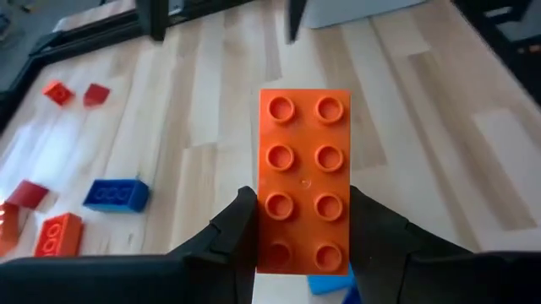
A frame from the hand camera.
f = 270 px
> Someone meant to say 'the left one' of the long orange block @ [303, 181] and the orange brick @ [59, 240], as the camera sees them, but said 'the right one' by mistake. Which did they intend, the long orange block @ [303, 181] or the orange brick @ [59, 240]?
the orange brick
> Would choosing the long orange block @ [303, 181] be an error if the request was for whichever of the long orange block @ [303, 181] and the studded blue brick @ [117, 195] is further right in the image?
no
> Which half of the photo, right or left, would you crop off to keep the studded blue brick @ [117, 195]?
right
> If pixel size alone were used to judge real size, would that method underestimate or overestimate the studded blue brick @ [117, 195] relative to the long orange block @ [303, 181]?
underestimate
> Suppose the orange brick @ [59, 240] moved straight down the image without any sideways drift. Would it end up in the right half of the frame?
no
